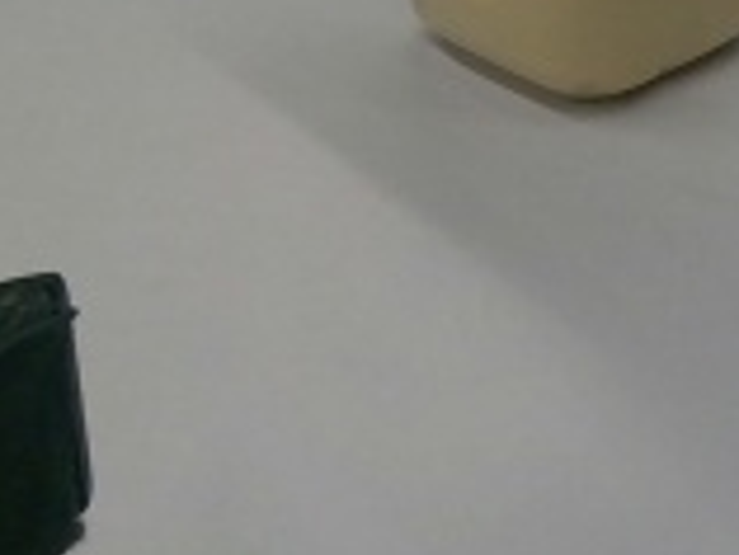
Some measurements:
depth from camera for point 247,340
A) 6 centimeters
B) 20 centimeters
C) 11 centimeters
B

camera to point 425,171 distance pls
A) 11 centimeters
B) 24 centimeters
B

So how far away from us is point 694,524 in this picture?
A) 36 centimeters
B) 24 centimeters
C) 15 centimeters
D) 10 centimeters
C

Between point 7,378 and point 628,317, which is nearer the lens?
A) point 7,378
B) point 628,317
A

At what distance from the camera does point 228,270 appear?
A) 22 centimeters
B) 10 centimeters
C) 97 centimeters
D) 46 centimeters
A

